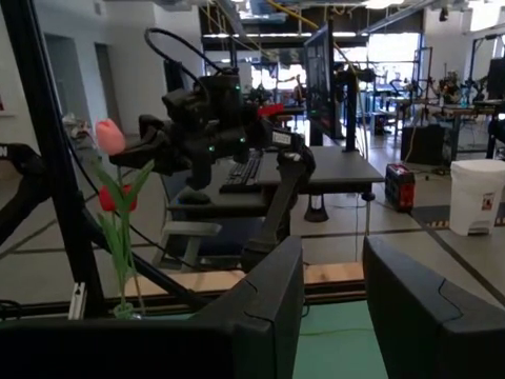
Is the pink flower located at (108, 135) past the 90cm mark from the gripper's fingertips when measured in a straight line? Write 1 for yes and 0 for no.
0
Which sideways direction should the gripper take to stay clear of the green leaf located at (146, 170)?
right
